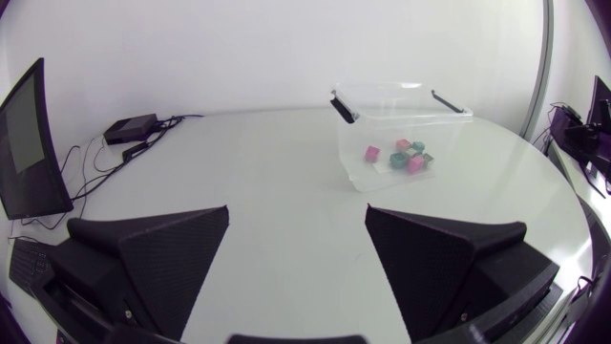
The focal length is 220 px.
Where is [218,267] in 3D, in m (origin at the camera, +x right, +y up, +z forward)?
(-0.126, -0.179, 0.299)

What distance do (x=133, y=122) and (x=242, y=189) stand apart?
595mm

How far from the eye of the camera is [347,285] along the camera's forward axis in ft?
0.891

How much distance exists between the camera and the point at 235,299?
25.6 centimetres

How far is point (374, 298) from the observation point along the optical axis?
0.814ft

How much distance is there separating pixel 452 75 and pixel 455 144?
0.357 m

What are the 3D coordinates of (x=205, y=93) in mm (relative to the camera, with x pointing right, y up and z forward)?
(-336, 232, 729)

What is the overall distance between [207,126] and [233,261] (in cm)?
51.4

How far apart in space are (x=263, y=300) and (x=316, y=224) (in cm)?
16.4

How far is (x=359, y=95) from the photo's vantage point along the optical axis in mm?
462

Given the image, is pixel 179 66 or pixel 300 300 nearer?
pixel 300 300

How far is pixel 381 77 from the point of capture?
0.712 meters

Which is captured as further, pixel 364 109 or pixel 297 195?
pixel 364 109

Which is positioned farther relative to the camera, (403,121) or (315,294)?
(403,121)

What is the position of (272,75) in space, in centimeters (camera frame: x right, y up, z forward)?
(-8.2, 27.4, 70.5)

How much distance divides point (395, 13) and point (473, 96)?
55.7 centimetres

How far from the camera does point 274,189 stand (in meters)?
0.444

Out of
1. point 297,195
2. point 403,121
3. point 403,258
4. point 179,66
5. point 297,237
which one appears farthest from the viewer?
point 179,66

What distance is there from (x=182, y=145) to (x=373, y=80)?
68.6 cm

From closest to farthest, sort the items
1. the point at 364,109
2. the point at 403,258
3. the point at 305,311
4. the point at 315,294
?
the point at 403,258, the point at 305,311, the point at 315,294, the point at 364,109

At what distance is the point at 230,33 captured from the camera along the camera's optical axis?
0.610 meters

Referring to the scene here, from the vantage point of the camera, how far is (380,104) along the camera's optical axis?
48.3 cm

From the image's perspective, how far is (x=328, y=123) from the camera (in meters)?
0.674
